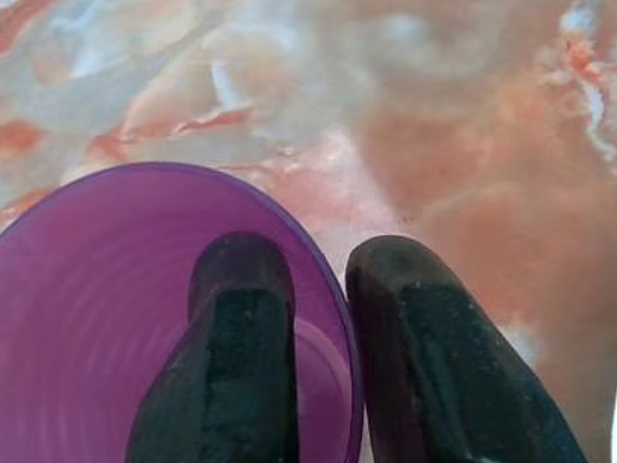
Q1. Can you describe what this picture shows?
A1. Two dark gripper fingers straddle the rim of a purple cup or bowl on a glossy, marble-patterned surface in orange, white and grey.

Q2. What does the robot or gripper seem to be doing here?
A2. Gripping a round container's rim

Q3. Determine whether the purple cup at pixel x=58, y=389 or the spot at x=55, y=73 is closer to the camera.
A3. The purple cup at pixel x=58, y=389

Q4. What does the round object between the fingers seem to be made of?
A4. It seems to be made of plastic.

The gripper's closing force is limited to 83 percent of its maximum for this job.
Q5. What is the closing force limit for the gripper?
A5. The closing force limit is 83 percent of the maximum.

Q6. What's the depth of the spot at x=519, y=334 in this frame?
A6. Around 17.6 cm

